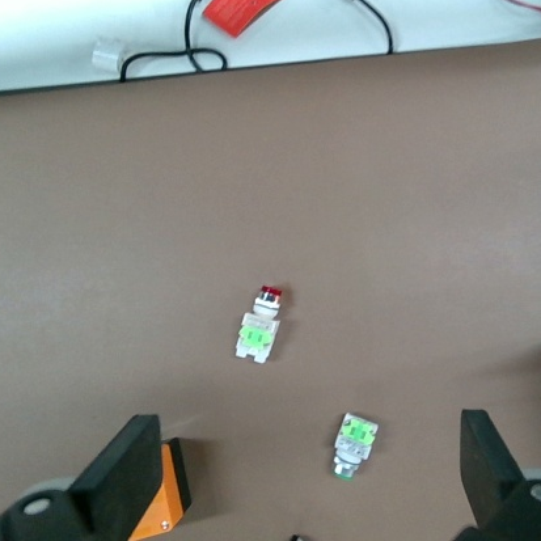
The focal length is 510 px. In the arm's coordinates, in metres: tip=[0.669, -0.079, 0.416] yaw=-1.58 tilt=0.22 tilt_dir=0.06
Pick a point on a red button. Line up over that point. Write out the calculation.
Red button: pixel (271, 292)
Spot straight below the gripper: (345, 335)
Error right in the picture ≈ -0.081 m
Error up in the picture ≈ 0.049 m
Picture right, in the arm's axes = (cos(yaw), sin(yaw)) = (cos(-1.58), sin(-1.58)) = (-0.009, -1.000)
Picture up, in the arm's axes = (-sin(yaw), cos(yaw)) = (1.000, -0.009)
Move = error right * picture right + error up * picture up = -0.081 * (-0.009, -1.000) + 0.049 * (1.000, -0.009) = (0.050, 0.081) m
Target = tip + move = (0.669, -0.079) + (0.050, 0.081) = (0.719, 0.002) m
Length of the move = sqrt(0.050^2 + 0.081^2) = 0.095 m
Already lined up (within 0.02 m)? 0.095 >= 0.02, so no
